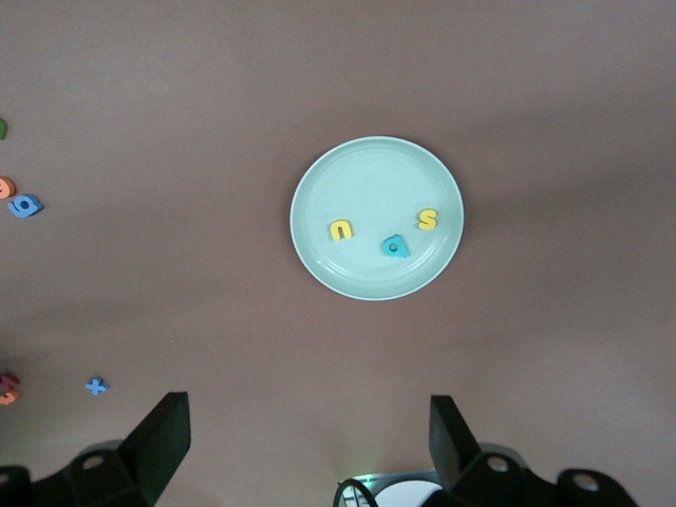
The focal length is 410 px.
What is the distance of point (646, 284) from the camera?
51.7 centimetres

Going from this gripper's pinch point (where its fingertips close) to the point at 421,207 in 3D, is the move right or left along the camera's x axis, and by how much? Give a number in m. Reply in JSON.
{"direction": "right", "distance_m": 0.107}

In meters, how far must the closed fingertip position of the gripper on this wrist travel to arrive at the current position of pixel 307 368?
0.436

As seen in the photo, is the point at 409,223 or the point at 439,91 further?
the point at 409,223

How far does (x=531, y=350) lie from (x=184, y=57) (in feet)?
1.848

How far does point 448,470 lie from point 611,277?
1.642ft

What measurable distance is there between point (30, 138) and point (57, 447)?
0.504 m

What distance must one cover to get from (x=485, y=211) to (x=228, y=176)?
1.004 ft

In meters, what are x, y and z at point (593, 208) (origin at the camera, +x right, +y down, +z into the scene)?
(0.299, -0.055, 0.480)

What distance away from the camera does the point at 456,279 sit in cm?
52.2

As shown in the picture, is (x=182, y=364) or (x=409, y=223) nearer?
(x=409, y=223)

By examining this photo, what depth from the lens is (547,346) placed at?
55.9cm

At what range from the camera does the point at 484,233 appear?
49.7 centimetres

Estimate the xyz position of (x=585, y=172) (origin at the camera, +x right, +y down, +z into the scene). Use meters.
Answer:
(0.281, -0.095, 0.464)

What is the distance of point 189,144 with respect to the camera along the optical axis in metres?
0.465

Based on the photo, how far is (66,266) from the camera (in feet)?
1.746

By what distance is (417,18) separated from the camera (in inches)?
16.07

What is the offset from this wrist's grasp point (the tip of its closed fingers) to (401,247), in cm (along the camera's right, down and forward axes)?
(8.5, -6.9, 33.2)

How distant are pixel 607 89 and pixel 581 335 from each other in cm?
31.2

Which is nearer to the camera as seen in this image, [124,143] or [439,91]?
[439,91]

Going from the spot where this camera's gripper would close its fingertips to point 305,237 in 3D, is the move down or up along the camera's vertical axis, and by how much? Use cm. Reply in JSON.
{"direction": "up", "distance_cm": 8.2}

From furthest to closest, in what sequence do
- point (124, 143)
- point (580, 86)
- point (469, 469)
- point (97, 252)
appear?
point (97, 252)
point (124, 143)
point (580, 86)
point (469, 469)

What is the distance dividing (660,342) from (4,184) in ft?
2.828

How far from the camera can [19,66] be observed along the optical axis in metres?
0.437

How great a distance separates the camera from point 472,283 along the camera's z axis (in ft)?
1.719

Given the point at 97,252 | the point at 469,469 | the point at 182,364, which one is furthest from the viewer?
the point at 182,364

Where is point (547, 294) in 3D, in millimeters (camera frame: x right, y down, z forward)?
(268, 50, 526)
